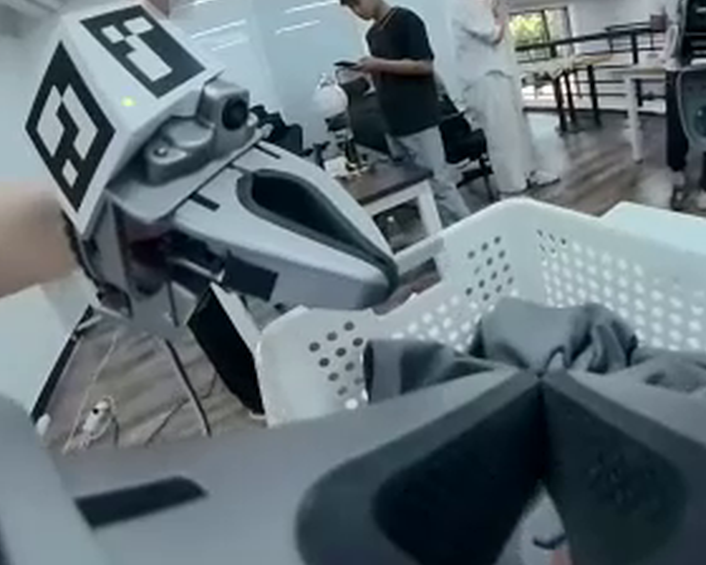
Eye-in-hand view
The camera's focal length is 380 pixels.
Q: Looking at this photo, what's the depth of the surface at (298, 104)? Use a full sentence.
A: The estimated depth of the surface at (298, 104) from the camera is 427.8 cm.
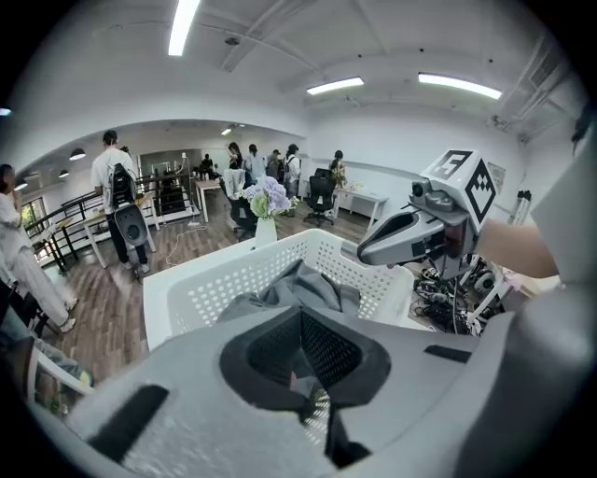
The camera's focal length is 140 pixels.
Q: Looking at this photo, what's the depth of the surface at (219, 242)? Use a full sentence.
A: The estimated depth of the surface at (219, 242) from the camera is 205.1 cm.
